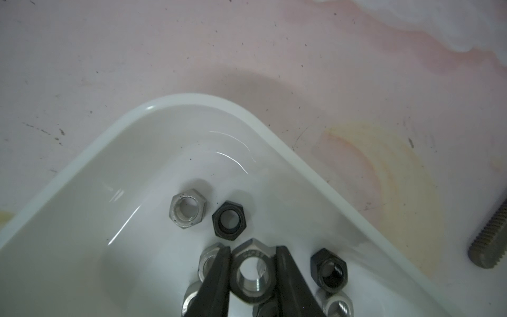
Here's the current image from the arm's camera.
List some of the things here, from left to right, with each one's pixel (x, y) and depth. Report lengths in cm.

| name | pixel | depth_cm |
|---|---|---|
| black hex nut | [220, 231] | 12.8 |
| black hex nut | [329, 271] | 13.6 |

